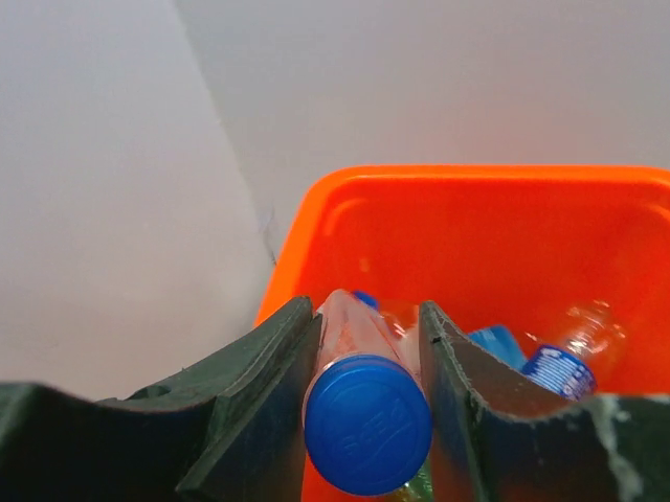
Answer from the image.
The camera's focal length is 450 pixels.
L/R of the bin @ <499, 241> w.r.t. gripper: right
forward distance from the fingertips along the tool axis to the bin @ <499, 241>: 18 centimeters
gap fingertips the round blue cap @ <366, 413>: 6 centimeters
